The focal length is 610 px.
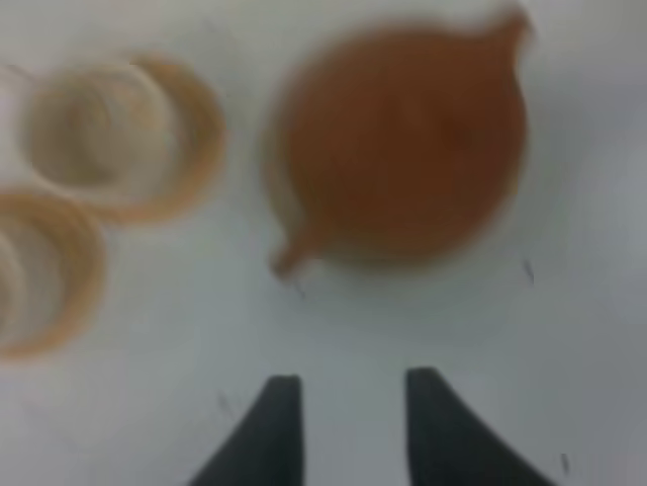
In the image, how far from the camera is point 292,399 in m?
0.104

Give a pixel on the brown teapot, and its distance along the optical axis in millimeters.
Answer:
[404,162], 195 millimeters

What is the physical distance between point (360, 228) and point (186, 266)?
84mm

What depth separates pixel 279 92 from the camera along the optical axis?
254 millimetres

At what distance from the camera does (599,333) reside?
0.258 metres

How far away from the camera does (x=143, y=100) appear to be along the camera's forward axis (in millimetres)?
220

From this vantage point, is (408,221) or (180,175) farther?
(180,175)

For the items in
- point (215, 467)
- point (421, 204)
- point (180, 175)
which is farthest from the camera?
point (180, 175)

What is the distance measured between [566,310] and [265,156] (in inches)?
5.57

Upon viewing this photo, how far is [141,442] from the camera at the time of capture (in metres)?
0.253

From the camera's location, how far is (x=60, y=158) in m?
0.224

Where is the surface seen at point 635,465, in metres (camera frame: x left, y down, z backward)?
(-0.131, 0.091, -0.256)

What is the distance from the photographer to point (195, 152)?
0.244 m

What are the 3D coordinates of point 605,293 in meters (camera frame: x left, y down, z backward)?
(-0.119, 0.019, -0.258)

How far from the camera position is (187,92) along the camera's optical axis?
0.246 m

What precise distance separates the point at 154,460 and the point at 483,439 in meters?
0.199

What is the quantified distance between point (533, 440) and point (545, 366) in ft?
0.104

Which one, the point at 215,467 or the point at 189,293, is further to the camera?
the point at 189,293
